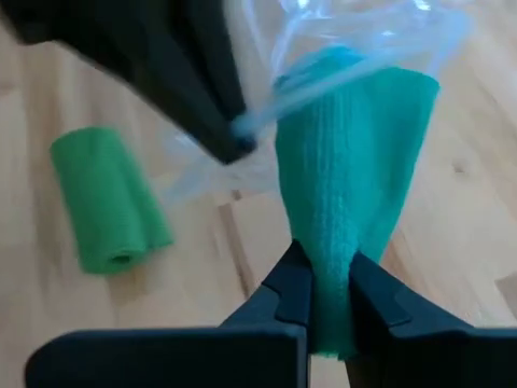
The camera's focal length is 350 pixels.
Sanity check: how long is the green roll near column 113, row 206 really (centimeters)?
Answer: 10.6 cm.
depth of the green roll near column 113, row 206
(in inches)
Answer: 9.2 in.
